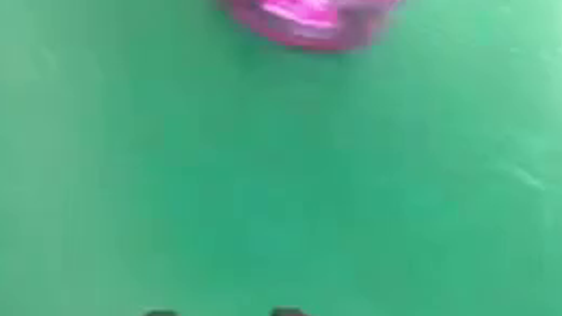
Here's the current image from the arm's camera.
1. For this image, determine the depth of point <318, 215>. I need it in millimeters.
221
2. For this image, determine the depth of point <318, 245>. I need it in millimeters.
214
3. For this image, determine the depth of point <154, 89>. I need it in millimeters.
231
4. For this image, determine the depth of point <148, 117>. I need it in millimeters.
224
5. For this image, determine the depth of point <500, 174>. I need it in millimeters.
250
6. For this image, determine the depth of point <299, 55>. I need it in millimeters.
257
